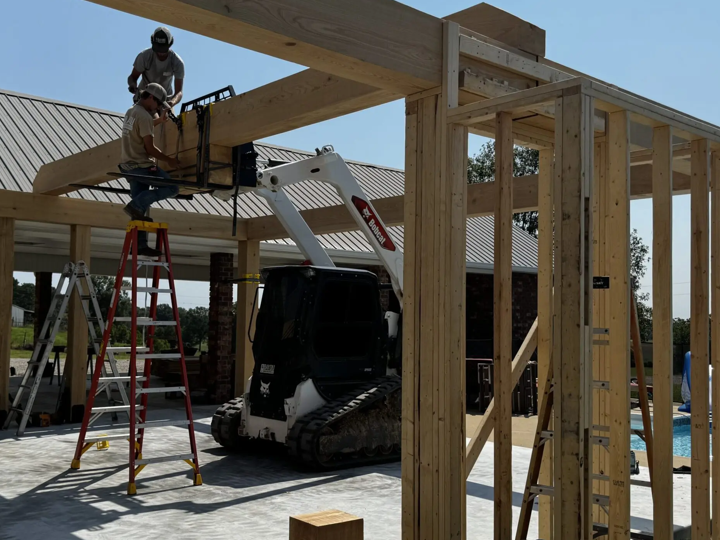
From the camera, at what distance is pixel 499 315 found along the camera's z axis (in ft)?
13.9

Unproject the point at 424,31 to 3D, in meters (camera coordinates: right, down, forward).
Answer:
(0.36, -1.38, 4.48)

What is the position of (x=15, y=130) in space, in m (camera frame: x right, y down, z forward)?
(-5.62, -2.29, 12.05)

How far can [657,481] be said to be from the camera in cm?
445

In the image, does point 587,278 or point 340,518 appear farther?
point 340,518

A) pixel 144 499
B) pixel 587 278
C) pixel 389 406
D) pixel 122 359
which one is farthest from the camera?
pixel 122 359

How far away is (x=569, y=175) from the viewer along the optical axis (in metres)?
3.83

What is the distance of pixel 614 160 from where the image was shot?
4.30 m

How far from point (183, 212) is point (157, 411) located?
11.9ft

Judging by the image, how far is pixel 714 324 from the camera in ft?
17.2

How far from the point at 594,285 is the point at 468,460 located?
4.24 feet

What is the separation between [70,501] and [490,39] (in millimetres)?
4971

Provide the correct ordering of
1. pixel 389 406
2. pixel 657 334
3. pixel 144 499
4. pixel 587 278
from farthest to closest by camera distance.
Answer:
pixel 389 406, pixel 144 499, pixel 657 334, pixel 587 278

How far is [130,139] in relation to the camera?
705 centimetres

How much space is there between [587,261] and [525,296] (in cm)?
1620

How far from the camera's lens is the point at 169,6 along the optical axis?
3.32 metres

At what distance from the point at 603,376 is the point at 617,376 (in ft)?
4.02

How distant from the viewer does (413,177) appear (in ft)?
15.2

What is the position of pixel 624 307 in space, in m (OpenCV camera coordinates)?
(1.38, 0.20, 4.14)

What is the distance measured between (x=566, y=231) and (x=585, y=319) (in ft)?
1.45

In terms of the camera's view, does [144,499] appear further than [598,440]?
Yes

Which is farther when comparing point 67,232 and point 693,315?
point 67,232

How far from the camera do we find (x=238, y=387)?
1268 centimetres
